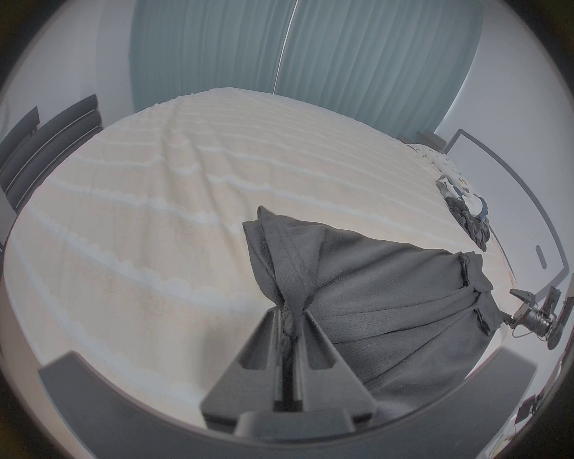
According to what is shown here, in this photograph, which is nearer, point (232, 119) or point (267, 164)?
point (267, 164)

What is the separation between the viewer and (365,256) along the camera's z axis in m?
0.16

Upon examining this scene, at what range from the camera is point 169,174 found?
0.18m

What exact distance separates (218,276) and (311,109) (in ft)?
3.03

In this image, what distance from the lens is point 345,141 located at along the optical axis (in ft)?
1.47

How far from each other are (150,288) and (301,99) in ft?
5.11

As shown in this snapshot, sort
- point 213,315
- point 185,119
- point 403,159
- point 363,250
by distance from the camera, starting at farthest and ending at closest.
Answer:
point 403,159, point 185,119, point 363,250, point 213,315

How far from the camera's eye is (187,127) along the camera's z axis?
0.29 meters

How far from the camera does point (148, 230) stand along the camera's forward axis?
0.13 m

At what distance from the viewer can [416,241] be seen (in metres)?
0.23

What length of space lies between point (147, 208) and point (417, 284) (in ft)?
1.14

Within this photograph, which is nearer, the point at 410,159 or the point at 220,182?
the point at 220,182

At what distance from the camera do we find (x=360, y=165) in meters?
0.35

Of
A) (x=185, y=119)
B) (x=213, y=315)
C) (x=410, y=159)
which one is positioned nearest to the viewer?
(x=213, y=315)

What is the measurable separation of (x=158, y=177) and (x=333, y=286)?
25.6cm

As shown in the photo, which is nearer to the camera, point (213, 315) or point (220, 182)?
point (213, 315)

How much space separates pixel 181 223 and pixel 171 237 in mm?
19

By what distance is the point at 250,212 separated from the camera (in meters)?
0.18

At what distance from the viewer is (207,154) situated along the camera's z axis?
22.7 centimetres

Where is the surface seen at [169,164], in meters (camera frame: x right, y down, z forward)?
(-0.181, -0.101, 0.193)

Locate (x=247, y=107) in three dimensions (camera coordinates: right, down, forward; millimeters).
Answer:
(-147, -453, 472)

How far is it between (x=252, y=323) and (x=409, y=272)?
201 millimetres

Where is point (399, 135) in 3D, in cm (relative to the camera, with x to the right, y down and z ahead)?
(119.0, -100.0, 124.8)
